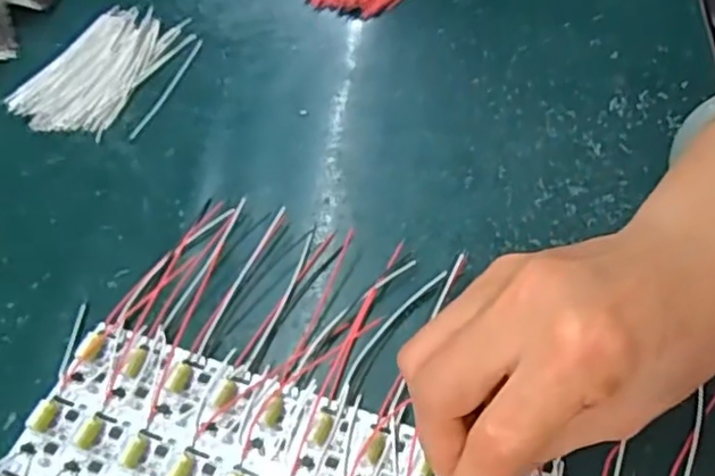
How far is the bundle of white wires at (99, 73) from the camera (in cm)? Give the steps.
Edges: (32, 130), (159, 19)
Real span ≈ 9.8 cm
Apparent span = sqrt((159 - 32)^2 + (130 - 19)^2) = 169 px
Focal length ≈ 720 px
Distance from the camera = focal length * real span / apparent span = 720 * 9.8 / 169 = 41.8 cm
